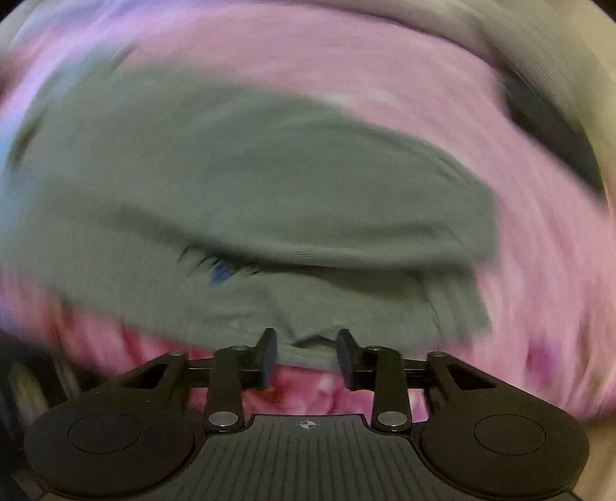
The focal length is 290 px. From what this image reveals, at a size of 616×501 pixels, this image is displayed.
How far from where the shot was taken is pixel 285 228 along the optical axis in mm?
225

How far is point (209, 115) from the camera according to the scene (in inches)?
10.22

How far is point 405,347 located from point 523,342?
15.5cm

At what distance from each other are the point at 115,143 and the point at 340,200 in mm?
250

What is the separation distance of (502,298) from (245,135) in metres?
0.305

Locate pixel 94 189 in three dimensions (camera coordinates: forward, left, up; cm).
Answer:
(21.8, 21.0, 7.7)

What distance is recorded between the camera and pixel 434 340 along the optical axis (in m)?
0.204

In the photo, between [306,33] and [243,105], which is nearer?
[243,105]

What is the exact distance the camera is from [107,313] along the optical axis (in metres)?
0.182

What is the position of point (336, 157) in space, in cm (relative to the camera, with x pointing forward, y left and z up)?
(25.4, -2.7, 10.3)

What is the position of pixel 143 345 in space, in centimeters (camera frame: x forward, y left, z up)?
(18.7, 12.5, -5.9)

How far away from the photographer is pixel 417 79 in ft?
1.341

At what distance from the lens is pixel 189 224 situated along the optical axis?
0.711 feet

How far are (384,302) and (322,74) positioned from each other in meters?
0.363

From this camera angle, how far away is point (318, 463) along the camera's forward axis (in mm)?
48

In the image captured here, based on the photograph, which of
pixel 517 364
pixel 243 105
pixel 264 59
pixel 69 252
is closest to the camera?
pixel 69 252

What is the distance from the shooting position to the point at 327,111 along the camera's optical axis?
29.3 centimetres

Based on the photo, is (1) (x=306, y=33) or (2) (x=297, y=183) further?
(1) (x=306, y=33)

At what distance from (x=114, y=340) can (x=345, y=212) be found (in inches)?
8.56

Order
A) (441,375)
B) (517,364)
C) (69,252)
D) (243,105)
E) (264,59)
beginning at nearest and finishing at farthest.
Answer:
1. (441,375)
2. (69,252)
3. (517,364)
4. (243,105)
5. (264,59)

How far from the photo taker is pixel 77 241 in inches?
7.77

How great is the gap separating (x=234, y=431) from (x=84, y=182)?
296 millimetres
